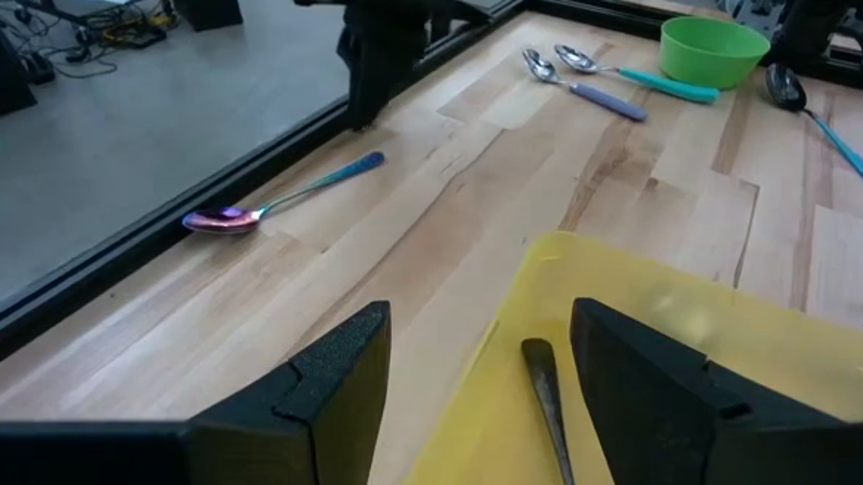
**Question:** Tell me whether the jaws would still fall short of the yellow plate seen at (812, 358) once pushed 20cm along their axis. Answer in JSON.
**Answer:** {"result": false}

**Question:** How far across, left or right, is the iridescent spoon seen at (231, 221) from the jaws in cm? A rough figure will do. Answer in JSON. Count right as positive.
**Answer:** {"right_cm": -17}

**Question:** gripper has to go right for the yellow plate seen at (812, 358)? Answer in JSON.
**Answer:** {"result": true}

